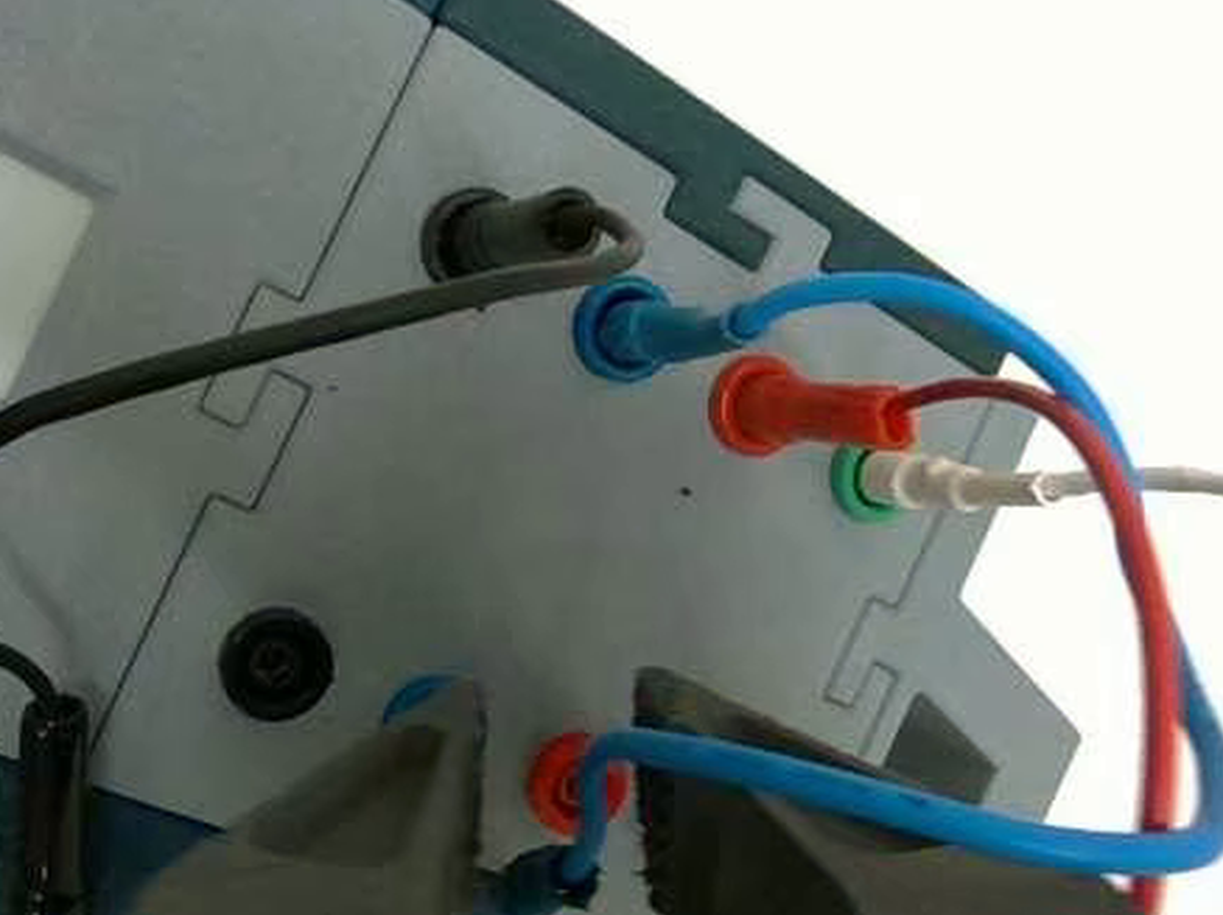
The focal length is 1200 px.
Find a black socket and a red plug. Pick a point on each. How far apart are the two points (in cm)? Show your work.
Black socket: at (275, 664), depth ≈ 14.6 cm
Red plug: at (771, 409), depth ≈ 15.7 cm
Difference in the image plane ≈ 7.1 cm
Depth difference = 15.7 - 14.6 = 1.1 cm
Distance = √(difference in the image plane² + depth difference²) = √(7.1² + 1.1²) = 7.2 cm
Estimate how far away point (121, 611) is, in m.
0.14
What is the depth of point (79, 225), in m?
0.13
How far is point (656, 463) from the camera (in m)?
0.16
